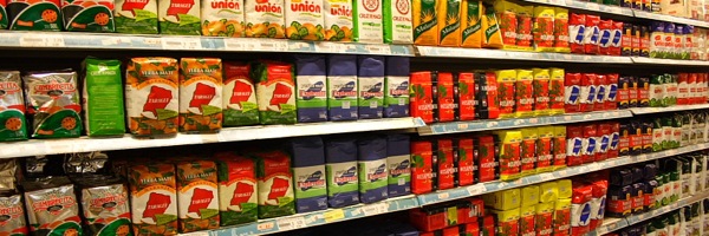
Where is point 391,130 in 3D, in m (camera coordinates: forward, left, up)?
(2.13, -0.17, -0.06)

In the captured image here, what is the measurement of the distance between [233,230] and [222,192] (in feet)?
0.45

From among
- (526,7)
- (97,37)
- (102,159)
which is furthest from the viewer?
(526,7)

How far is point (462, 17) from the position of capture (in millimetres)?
2143

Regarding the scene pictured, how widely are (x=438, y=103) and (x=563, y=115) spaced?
921 millimetres

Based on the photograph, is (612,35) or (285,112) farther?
(612,35)

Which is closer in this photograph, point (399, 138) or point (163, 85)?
point (163, 85)

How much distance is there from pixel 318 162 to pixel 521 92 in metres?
1.18

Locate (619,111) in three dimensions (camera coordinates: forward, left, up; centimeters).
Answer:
(286, -164, 4)

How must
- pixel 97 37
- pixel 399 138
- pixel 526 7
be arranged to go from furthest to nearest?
pixel 526 7, pixel 399 138, pixel 97 37

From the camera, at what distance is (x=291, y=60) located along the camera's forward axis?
1.77m

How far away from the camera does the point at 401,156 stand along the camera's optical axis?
2023mm

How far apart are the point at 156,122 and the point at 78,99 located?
9.0 inches

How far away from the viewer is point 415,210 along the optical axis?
2.16 metres

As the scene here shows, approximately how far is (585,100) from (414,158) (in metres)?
1.27

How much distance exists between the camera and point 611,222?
2857mm

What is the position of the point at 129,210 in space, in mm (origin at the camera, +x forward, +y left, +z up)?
(1474, 718, -296)

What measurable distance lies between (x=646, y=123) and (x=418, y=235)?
78.1 inches

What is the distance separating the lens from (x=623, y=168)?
305 centimetres

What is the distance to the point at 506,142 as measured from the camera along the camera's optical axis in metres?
2.30

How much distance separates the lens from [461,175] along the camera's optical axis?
7.16 feet

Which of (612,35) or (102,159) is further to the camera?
(612,35)

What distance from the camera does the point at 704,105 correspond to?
3445 mm
